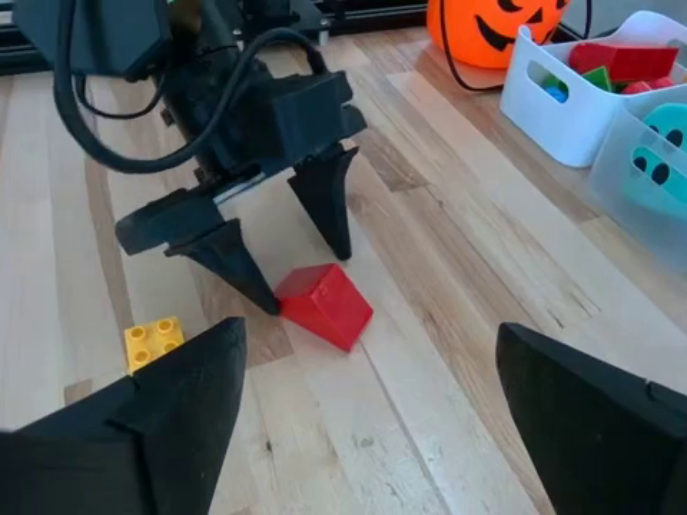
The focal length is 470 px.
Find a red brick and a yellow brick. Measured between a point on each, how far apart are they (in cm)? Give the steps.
Red brick: at (327, 305), depth ≈ 28.3 cm
Yellow brick: at (153, 344), depth ≈ 26.7 cm
Difference across the image ≈ 10.2 cm
Depth difference = 28.3 − 26.7 = 1.6 cm
Straight-line distance = √(difference across the image² + depth difference²) = √(10.2² + 1.6²) = 10.3 cm
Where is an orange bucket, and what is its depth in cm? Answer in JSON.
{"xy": [503, 32], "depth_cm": 50.4}
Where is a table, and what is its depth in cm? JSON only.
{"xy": [0, 215], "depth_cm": 34.9}
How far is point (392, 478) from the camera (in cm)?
24.9
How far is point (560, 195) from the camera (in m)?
0.416
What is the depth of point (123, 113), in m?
0.444
